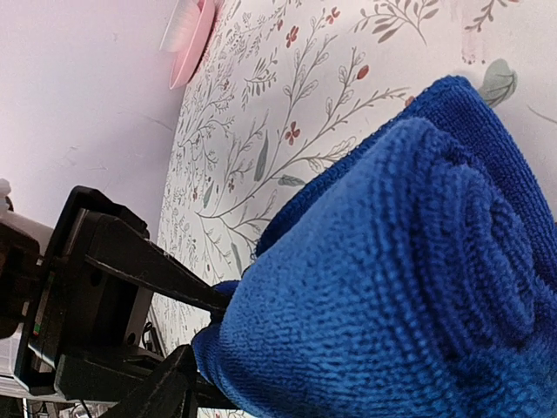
[request] sideways + vertical offset from gripper axis to the blue towel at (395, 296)
[reply] right: 18 mm, up: 55 mm
